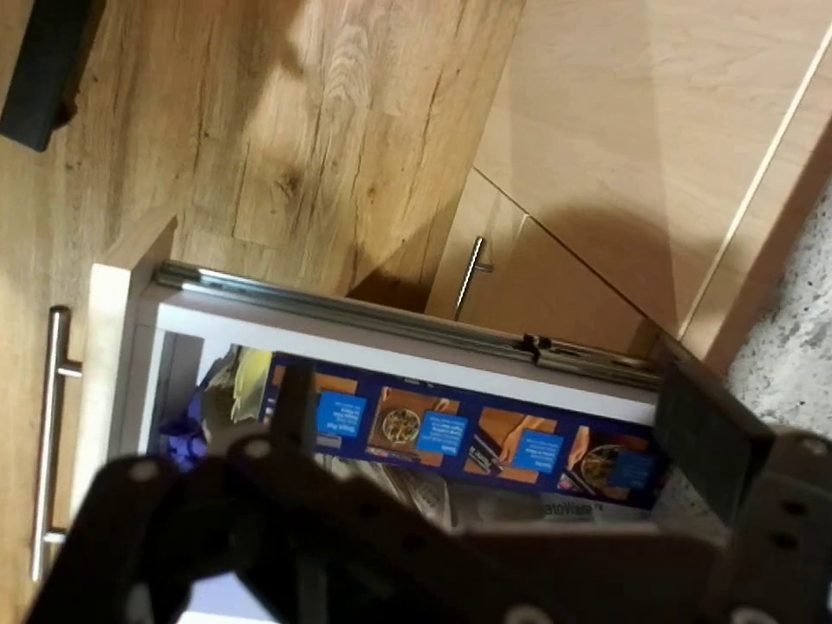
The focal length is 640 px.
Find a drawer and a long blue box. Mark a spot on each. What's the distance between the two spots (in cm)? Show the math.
Drawer: at (100, 364), depth ≈ 33.1 cm
Long blue box: at (429, 429), depth ≈ 39.3 cm
Difference in the image plane ≈ 18.3 cm
Depth difference = 39.3 − 33.1 = 6.2 cm
Distance = √(difference in the image plane² + depth difference²) = √(18.3² + 6.2²) = 19.3 cm
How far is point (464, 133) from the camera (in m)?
1.119
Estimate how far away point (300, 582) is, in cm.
9.8
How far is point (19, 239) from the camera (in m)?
1.126
